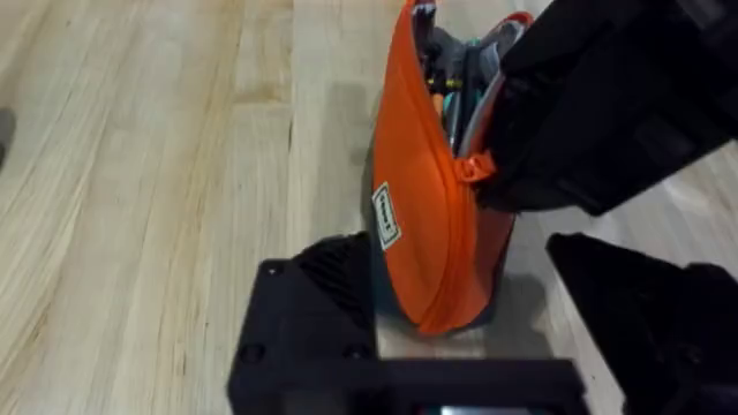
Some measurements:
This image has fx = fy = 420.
- the point at (204, 302) observed depth: 26 centimeters
- the point at (209, 160) distance from lens: 31 centimeters
- the point at (414, 143) distance to camera: 23 centimeters
- the point at (302, 338) to the point at (346, 62) straight line: 31 centimeters
- lens-to-point at (302, 338) distance: 11 centimeters
- further back: the point at (346, 62) or the point at (228, 186): the point at (346, 62)
